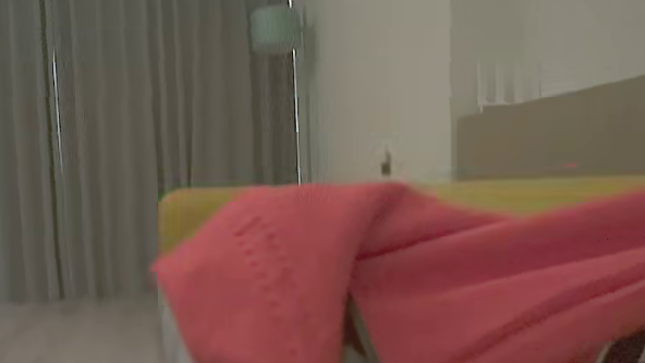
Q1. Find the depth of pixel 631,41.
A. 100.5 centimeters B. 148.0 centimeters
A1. B. 148.0 centimeters

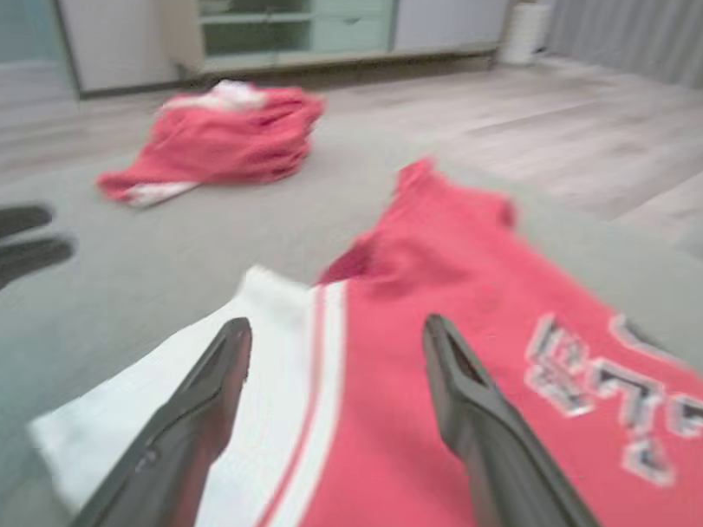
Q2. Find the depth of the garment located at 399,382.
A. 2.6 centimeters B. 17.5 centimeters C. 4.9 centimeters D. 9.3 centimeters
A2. B. 17.5 centimeters

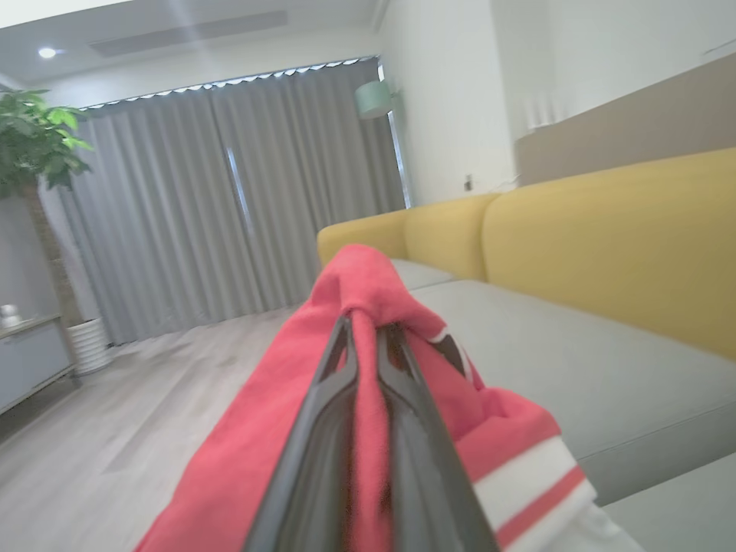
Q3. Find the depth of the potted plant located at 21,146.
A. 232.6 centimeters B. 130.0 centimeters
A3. A. 232.6 centimeters

